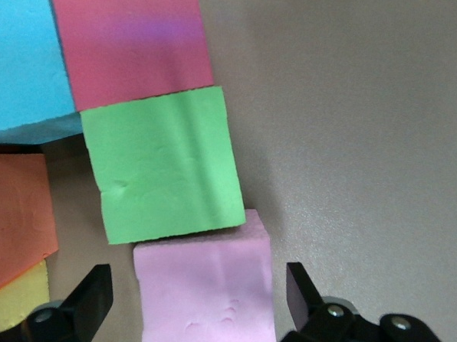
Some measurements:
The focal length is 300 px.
1. Please say distance from gripper finger tip until the pink block. Write numbers in words.
Four centimetres.
